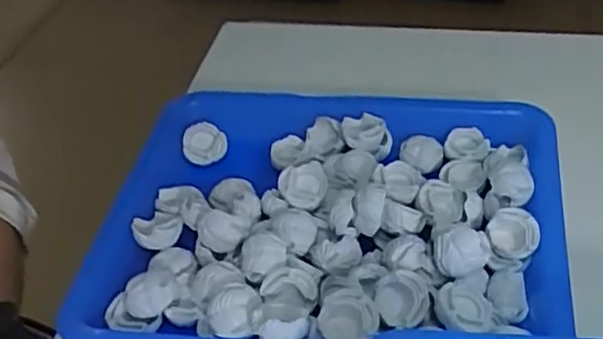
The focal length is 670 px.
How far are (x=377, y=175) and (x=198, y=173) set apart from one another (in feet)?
0.335

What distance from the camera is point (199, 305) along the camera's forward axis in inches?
11.78

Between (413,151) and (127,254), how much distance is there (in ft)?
0.503

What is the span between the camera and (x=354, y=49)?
48.4 centimetres

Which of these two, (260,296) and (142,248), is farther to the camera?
(142,248)

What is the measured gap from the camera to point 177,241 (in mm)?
331

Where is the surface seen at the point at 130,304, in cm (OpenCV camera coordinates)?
(-7.5, 6.0, 30.2)

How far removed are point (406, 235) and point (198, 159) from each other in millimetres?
135

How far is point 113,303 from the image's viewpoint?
30.8 cm

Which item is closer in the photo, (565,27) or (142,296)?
(142,296)

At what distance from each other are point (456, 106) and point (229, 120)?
0.127 metres

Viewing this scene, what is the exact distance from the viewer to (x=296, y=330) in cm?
26.5

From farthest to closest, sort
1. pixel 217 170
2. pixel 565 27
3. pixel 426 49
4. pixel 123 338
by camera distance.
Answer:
1. pixel 426 49
2. pixel 565 27
3. pixel 217 170
4. pixel 123 338

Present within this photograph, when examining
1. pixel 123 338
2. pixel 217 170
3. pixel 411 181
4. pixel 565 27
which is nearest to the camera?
pixel 123 338

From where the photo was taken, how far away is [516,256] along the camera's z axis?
29.6 cm

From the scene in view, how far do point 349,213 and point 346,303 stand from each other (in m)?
0.051

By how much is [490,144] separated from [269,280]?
0.146m

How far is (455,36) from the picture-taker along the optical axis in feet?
1.537

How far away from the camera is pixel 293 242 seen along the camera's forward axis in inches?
12.30

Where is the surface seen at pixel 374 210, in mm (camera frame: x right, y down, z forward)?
(33, 18, 298)

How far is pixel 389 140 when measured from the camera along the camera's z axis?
36.0 cm

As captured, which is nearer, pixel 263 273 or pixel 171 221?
pixel 263 273

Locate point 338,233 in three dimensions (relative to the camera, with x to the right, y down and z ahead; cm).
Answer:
(1.8, 3.0, 31.4)
